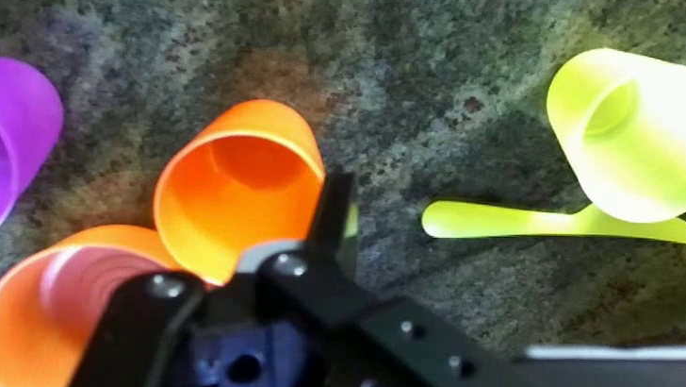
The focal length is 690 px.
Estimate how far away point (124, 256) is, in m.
0.393
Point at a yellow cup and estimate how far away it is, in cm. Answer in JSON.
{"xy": [643, 121], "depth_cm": 38.5}
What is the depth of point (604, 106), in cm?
40.1
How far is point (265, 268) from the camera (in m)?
0.113
